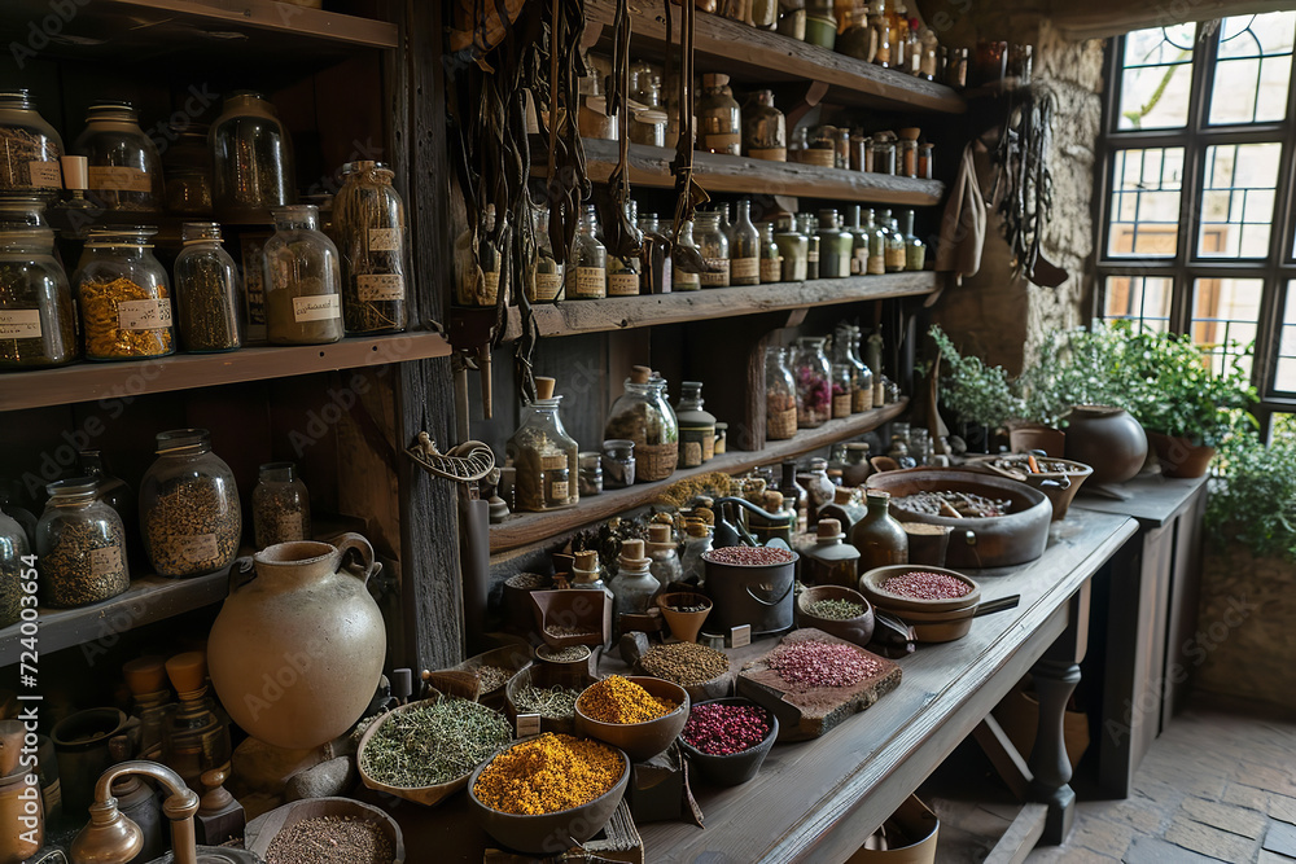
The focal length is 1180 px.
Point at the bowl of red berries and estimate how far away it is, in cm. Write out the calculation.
Pixel: (729, 738)
Edges: (684, 751), (778, 726)
Apparent size = √((778 − 684)² + (751 − 726)²) = 97 px
True size ≈ 14.9 cm
Depth = focal length × true size ÷ apparent size = 1180 × 14.9 ÷ 97 = 181.3 cm
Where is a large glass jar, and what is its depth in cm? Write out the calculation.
Pixel: (371, 249)
Edges: (366, 159), (377, 332)
Apparent size = √((377 − 366)² + (332 − 159)²) = 173 px
True size ≈ 26.2 cm
Depth = focal length × true size ÷ apparent size = 1180 × 26.2 ÷ 173 = 178.7 cm
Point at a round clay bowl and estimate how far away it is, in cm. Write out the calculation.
Pixel: (548, 823)
Edges: (481, 825), (616, 808)
Apparent size = √((616 − 481)² + (825 − 808)²) = 136 px
True size ≈ 18.0 cm
Depth = focal length × true size ÷ apparent size = 1180 × 18.0 ÷ 136 = 156.2 cm
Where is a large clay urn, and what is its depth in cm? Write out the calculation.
Pixel: (298, 643)
Edges: (272, 744), (335, 539)
Apparent size = √((335 − 272)² + (744 − 539)²) = 214 px
True size ≈ 30.4 cm
Depth = focal length × true size ÷ apparent size = 1180 × 30.4 ÷ 214 = 167.6 cm
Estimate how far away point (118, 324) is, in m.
1.531
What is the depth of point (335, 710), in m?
1.698
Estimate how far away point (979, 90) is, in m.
3.544
